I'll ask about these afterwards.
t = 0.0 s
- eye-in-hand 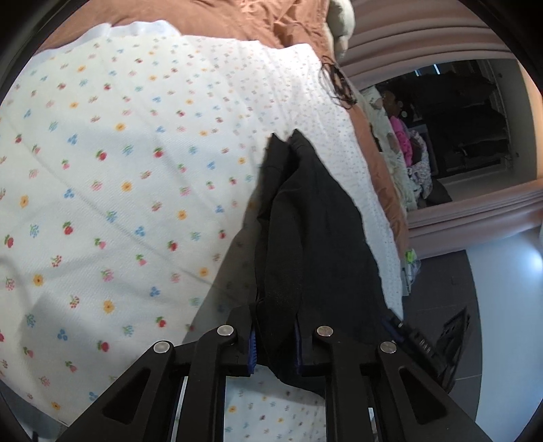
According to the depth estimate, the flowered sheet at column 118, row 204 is 4.0in from the camera.
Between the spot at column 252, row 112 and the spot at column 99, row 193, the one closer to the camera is the spot at column 99, row 193.
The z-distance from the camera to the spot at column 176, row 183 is 5.4in.
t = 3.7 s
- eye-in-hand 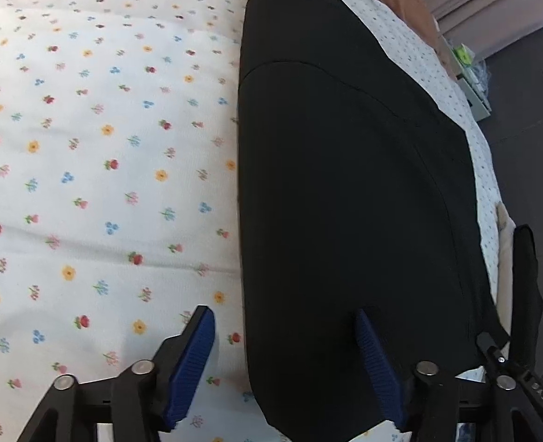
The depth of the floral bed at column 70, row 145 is 5.0in.
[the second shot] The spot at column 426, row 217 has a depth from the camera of 7.7in.
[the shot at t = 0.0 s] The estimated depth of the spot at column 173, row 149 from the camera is 5.4in.
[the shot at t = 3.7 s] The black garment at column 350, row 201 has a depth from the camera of 6.0in.
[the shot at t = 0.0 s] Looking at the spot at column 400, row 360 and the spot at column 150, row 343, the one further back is the spot at column 150, row 343.
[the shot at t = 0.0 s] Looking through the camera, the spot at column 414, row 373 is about 1.9in away.
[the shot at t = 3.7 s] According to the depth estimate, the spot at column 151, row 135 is 6.2in from the camera.
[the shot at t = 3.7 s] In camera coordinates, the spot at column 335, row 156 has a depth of 6.2in.
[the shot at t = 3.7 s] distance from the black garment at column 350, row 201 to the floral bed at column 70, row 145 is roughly 6.3in
